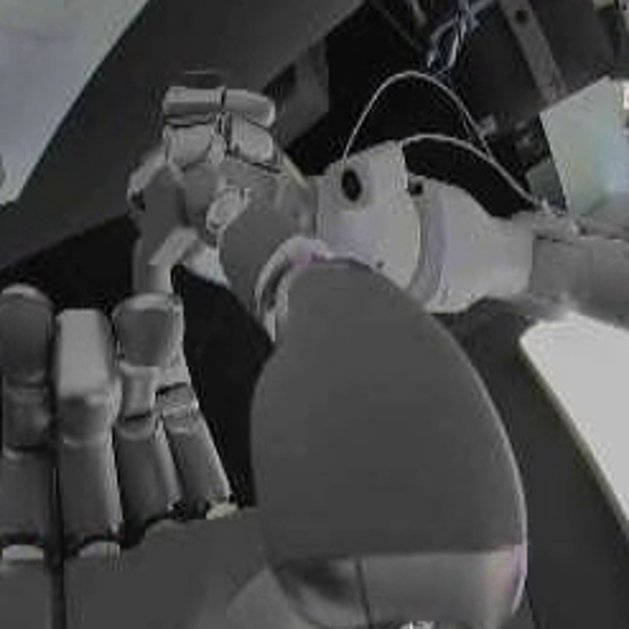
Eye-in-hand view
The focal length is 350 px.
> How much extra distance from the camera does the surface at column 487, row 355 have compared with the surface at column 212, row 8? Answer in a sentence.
I'd say 258.8 centimeters.
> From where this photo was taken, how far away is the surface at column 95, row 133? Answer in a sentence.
That's 29.1 centimeters.
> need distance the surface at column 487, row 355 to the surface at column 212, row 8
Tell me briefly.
roughly 308.5 centimeters
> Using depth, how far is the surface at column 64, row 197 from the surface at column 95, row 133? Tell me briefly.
approx 11.1 centimeters
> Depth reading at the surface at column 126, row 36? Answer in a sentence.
It's 20.3 centimeters away.
